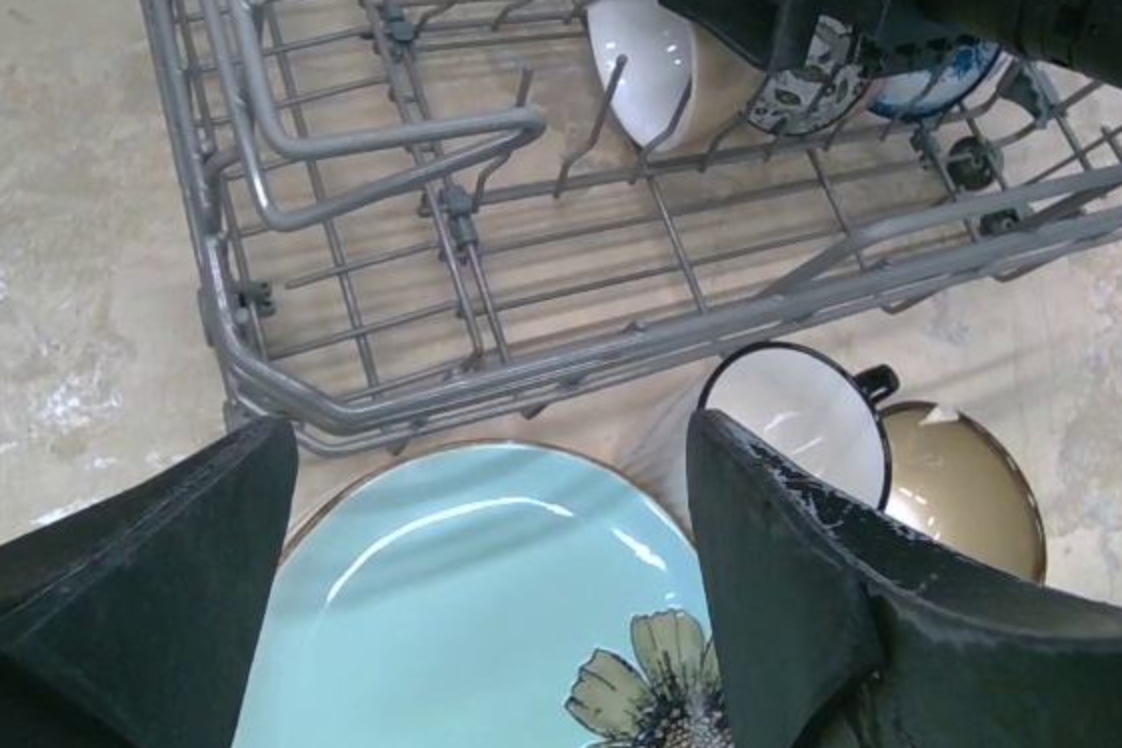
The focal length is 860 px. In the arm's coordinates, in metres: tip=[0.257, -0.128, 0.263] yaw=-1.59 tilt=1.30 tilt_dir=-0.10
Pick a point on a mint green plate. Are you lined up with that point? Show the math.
Mint green plate: at (477, 599)
Spot straight below the gripper: (366, 578)
Error right in the picture ≈ 0.043 m
Error up in the picture ≈ -0.005 m
Picture right, in the arm's axes = (cos(yaw), sin(yaw)) = (cos(-1.59), sin(-1.59)) = (-0.019, -1.000)
Picture up, in the arm's axes = (-sin(yaw), cos(yaw)) = (1.000, -0.019)
Move = error right × picture right + error up × picture up = 0.043 × (-0.019, -1.000) + (-0.005) × (1.000, -0.019) = (-0.006, -0.043) m
Goal = tip + move = (0.257, -0.128) + (-0.006, -0.043) = (0.251, -0.171) m
Distance to move = √((-0.006)² + (-0.043)²) = 0.043 m
Lined up (within 0.02 m)? 0.043 ≥ 0.02, so no
